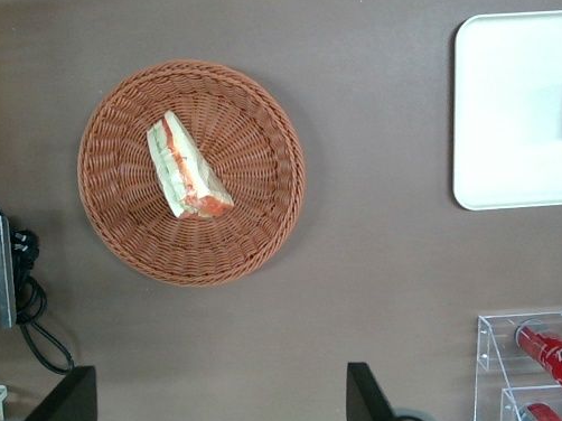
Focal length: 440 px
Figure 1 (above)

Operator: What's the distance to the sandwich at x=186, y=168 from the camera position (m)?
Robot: 0.526 metres
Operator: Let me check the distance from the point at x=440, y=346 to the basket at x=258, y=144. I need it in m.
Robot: 0.410 metres
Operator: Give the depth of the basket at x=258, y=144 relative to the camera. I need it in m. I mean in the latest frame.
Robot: 0.591 metres
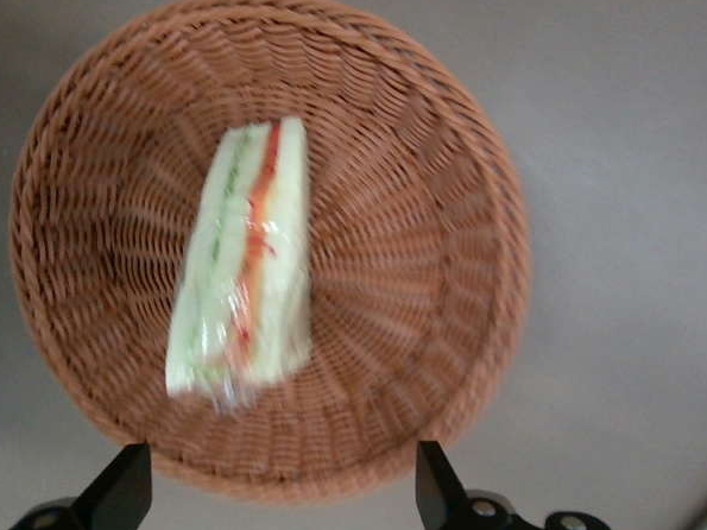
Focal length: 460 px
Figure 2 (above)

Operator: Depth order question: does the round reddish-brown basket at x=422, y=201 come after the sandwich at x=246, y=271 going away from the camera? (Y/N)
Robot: Y
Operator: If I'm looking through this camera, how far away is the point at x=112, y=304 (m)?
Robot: 0.294 metres
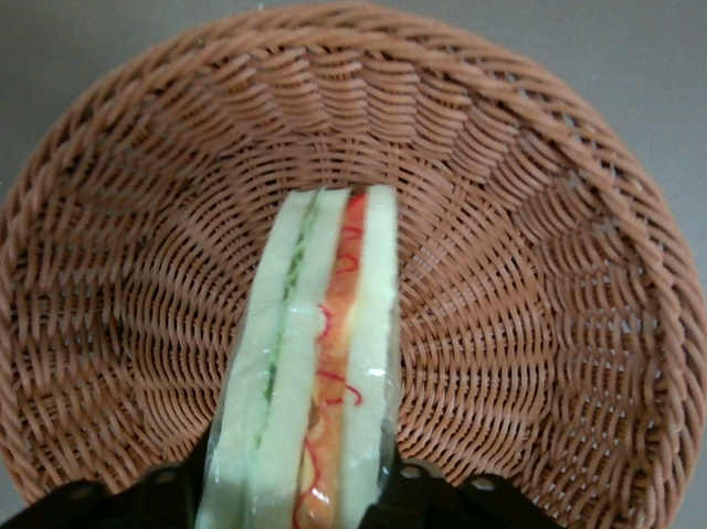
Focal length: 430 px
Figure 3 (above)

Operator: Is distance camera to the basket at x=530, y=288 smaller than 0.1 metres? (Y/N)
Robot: N
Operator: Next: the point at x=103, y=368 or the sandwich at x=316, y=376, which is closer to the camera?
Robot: the sandwich at x=316, y=376
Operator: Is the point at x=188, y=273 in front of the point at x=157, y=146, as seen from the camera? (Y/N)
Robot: N
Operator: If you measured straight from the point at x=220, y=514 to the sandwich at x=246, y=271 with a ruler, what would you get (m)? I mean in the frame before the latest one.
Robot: 0.238 metres
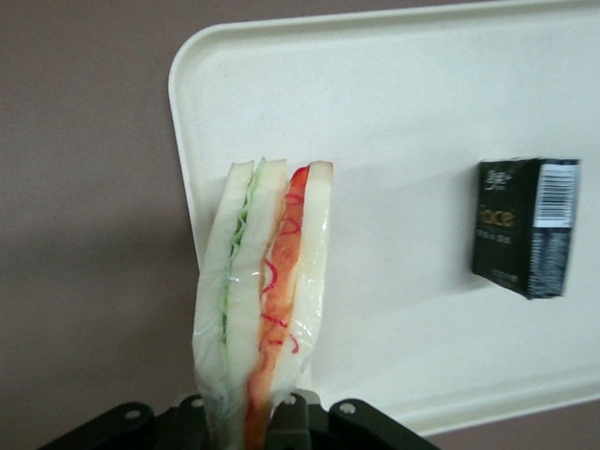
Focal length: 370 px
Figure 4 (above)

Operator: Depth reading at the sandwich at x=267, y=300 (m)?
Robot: 0.116 metres
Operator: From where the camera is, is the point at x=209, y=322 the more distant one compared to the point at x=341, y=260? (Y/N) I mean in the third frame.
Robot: Y
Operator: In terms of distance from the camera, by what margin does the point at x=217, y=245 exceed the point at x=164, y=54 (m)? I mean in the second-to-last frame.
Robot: 0.056 metres
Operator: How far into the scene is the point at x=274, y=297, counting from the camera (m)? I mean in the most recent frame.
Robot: 0.116 metres
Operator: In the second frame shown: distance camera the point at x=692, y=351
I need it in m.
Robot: 0.303 metres
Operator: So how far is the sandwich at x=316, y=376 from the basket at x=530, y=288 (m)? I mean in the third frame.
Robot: 0.119 metres
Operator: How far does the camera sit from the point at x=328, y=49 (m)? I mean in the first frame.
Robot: 0.580 metres
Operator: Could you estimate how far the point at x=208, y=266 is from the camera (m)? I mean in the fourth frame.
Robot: 0.127 metres
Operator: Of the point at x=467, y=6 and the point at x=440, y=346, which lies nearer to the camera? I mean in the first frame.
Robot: the point at x=467, y=6
